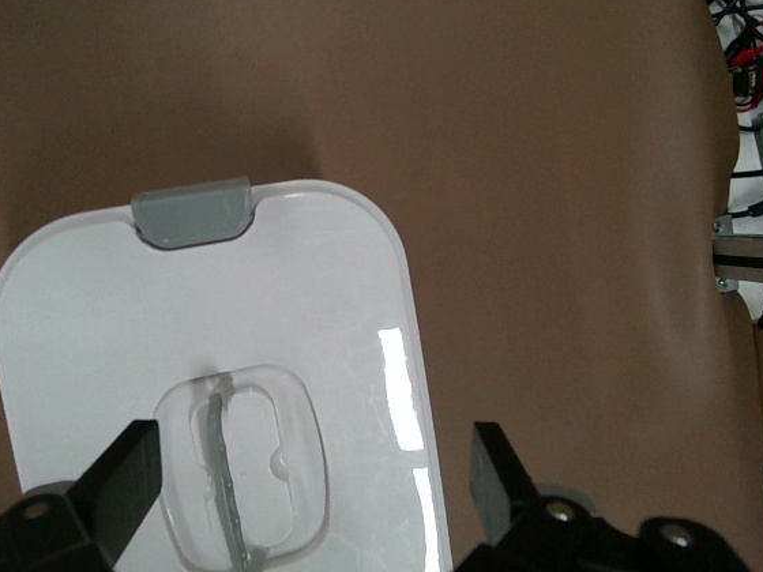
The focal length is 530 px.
> how big is the grey clip at (185, 217) lengthwise
Measure in metres. Roughly is fine. Format: JSON
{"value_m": 0.06}
> Jaw opening for the grey clip at (185, 217)? Measure in metres. Roughly is fine. Format: JSON
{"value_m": 0.03}
> What's the camera's distance to the grey clip at (185, 217)? Measure in metres. Roughly is fine. Format: JSON
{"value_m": 0.29}
> What depth does the camera see the lid at? Measure in metres. Roughly is fine. Format: JSON
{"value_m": 0.31}
